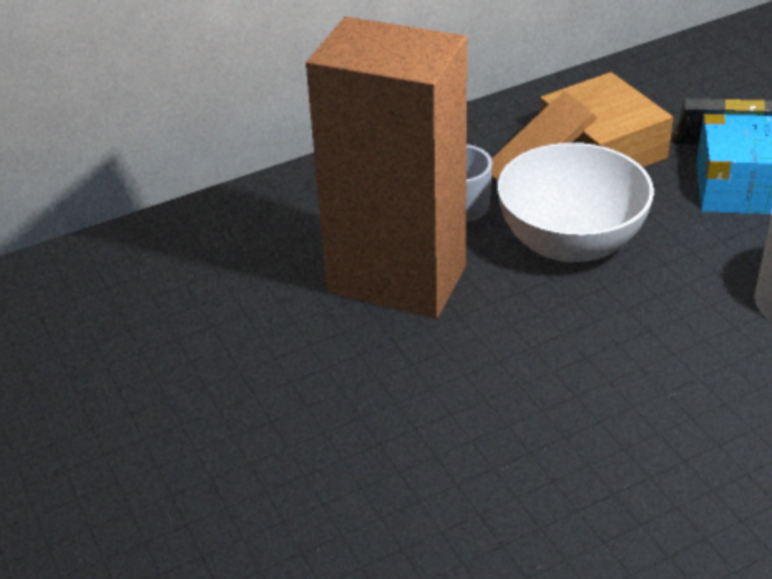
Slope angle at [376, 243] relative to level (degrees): 90°
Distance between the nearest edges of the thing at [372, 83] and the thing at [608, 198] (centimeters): 3.9 centimetres
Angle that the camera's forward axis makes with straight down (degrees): 49°
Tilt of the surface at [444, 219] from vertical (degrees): 0°
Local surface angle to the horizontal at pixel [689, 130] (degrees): 61°
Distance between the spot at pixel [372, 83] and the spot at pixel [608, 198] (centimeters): 34.4 centimetres
